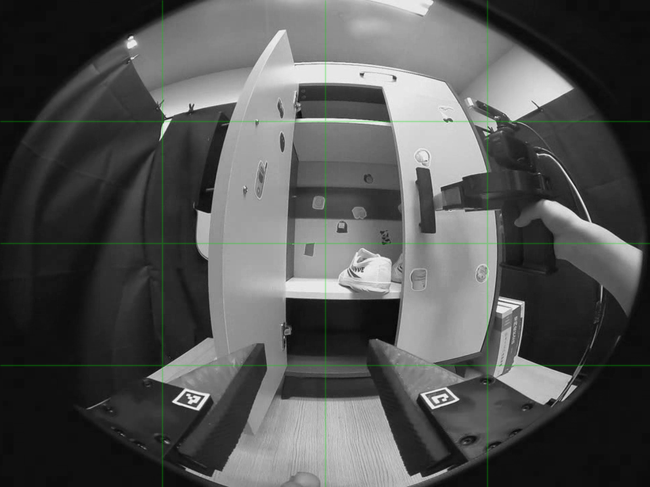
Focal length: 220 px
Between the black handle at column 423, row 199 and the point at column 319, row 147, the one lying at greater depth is the point at column 319, row 147.
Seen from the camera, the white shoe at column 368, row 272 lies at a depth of 37.7 centimetres.
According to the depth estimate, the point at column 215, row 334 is 15.8 centimetres from the camera.
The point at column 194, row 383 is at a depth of 7.2 centimetres.
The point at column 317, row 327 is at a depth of 65.0 centimetres.
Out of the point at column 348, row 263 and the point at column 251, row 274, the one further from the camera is the point at column 348, row 263.
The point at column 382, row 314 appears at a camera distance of 64.9 centimetres.
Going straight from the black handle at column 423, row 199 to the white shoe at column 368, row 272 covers 18.3 centimetres.
